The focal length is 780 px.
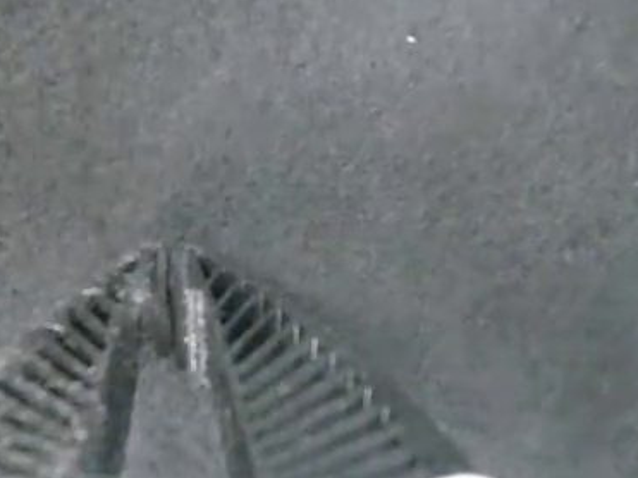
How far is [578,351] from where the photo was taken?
0.139 metres

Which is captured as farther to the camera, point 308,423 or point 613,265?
point 613,265

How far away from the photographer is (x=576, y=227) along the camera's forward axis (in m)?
0.132

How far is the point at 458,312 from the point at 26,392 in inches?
2.82

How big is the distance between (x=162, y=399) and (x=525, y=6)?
8.4cm

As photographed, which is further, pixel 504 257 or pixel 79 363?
pixel 504 257

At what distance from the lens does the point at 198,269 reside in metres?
0.119

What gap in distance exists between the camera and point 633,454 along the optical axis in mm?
146

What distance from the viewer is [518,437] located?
14.2 cm

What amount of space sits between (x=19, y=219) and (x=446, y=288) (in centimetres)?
6.9

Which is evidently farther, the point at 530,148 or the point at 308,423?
the point at 530,148

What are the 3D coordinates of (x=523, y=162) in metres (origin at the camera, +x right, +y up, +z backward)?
(0.032, 0.012, -0.128)

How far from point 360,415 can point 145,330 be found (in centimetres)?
3.5

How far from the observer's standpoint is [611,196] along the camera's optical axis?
0.132 m

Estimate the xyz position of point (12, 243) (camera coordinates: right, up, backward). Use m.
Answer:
(-0.048, -0.001, -0.118)

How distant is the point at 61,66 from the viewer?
0.367ft

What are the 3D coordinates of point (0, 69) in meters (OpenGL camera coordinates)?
(-0.047, 0.025, -0.111)

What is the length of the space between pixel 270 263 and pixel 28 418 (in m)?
0.049

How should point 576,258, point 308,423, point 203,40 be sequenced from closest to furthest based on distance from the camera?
point 308,423
point 203,40
point 576,258

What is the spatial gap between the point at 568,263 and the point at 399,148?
0.113ft

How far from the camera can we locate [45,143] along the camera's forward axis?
0.115m

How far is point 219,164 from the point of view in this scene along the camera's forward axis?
4.73 inches

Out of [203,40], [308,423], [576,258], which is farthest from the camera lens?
[576,258]
